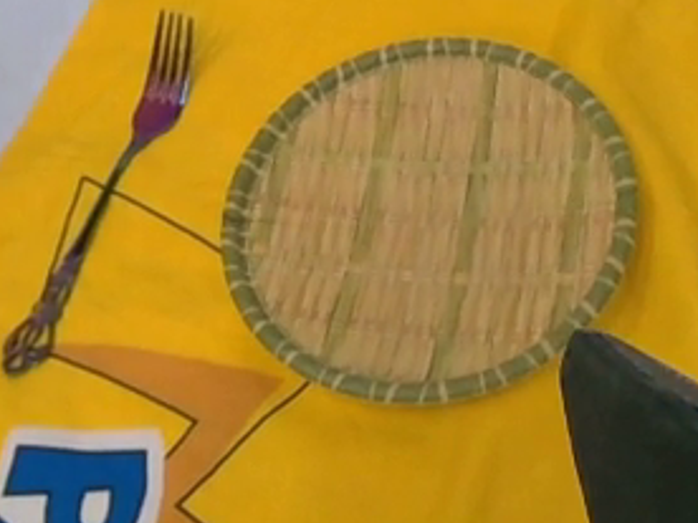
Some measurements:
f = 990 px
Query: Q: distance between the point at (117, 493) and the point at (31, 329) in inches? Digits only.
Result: 3.8
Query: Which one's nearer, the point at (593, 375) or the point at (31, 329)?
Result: point at (593, 375)
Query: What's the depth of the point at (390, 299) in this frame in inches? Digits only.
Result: 16.6
